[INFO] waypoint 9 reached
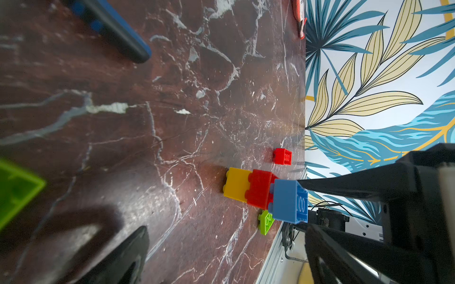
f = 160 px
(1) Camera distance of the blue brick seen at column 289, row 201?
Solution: 5.2 inches
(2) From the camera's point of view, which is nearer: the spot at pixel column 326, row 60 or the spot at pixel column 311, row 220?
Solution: The spot at pixel column 311, row 220
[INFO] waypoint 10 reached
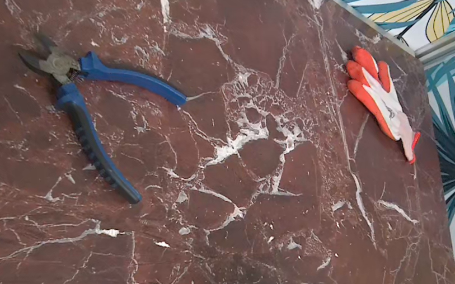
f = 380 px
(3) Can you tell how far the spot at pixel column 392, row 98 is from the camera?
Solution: 27.5 inches
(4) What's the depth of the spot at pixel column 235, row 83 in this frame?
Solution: 18.5 inches
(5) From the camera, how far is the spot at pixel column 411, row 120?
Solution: 29.8 inches
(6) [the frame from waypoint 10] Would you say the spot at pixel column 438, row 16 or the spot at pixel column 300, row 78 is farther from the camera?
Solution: The spot at pixel column 438, row 16
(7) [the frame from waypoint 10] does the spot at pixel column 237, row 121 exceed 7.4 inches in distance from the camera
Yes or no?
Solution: Yes
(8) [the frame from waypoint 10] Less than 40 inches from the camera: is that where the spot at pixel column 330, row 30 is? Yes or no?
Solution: Yes
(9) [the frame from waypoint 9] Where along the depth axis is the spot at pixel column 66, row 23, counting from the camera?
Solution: 3.0 inches
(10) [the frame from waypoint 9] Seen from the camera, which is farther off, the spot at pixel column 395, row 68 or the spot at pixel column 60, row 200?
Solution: The spot at pixel column 395, row 68
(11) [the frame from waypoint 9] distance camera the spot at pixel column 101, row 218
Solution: 3.6 inches
